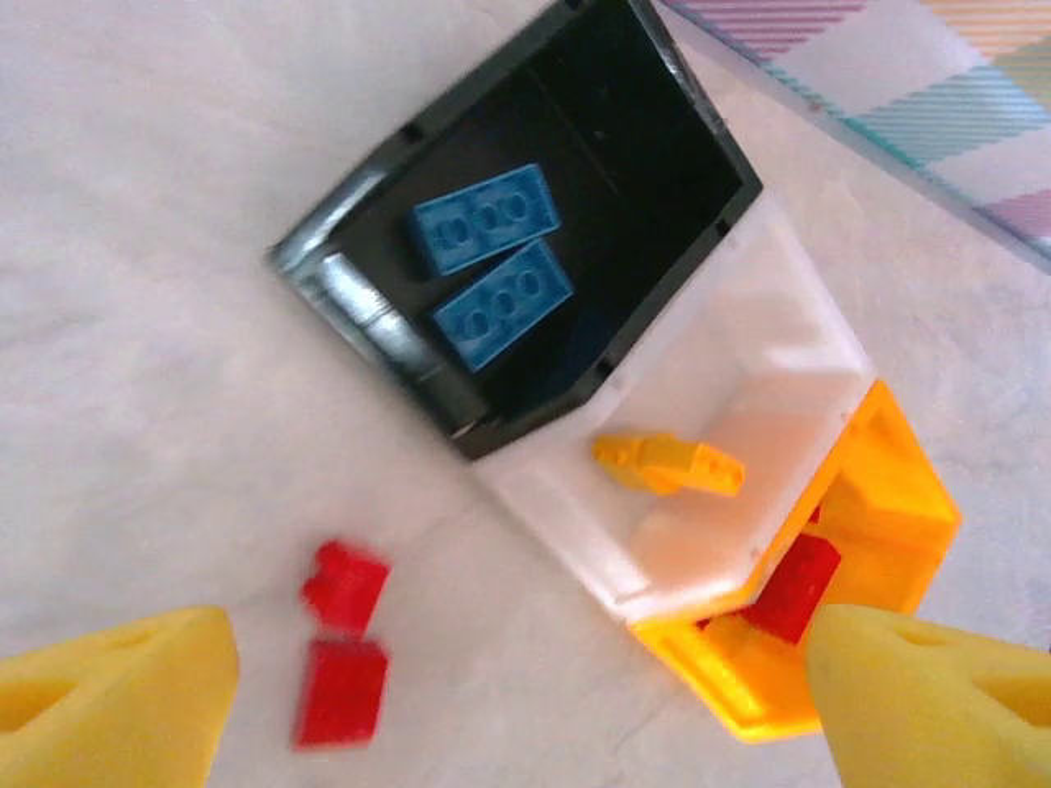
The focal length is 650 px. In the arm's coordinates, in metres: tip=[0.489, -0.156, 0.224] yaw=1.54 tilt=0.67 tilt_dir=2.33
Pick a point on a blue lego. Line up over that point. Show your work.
Blue lego: at (486, 319)
Going straight down, the gripper lands at: (277, 480)
Gap right in the image: about 0.085 m
Gap up in the image: about 0.071 m
Image right, in the arm's axes = (cos(yaw), sin(yaw)) = (cos(1.54), sin(1.54)) = (0.031, 1.000)
Image up, in the arm's axes = (-sin(yaw), cos(yaw)) = (-1.000, 0.031)
Move = gap right * image right + gap up * image up = 0.085 * (0.031, 1.000) + 0.071 * (-1.000, 0.031) = (-0.068, 0.087) m
New position = tip + move = (0.489, -0.156) + (-0.068, 0.087) = (0.421, -0.069) m
Length of the move = sqrt((-0.068)^2 + 0.087^2) = 0.110 m
Already lined up (within 0.02 m)? 0.110 >= 0.02, so no
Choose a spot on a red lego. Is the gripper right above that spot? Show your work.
Red lego: at (345, 672)
Going straight down, the gripper lands at: (277, 480)
Gap right in the image: about 0.024 m
Gap up in the image: about -0.080 m
Image right, in the arm's axes = (cos(yaw), sin(yaw)) = (cos(1.54), sin(1.54)) = (0.031, 1.000)
Image up, in the arm's axes = (-sin(yaw), cos(yaw)) = (-1.000, 0.031)
Move = gap right * image right + gap up * image up = 0.024 * (0.031, 1.000) + (-0.080) * (-1.000, 0.031) = (0.081, 0.022) m
New position = tip + move = (0.489, -0.156) + (0.081, 0.022) = (0.570, -0.134) m
Length of the move = sqrt(0.081^2 + 0.022^2) = 0.084 m
Lined up (within 0.02 m)? 0.084 >= 0.02, so no
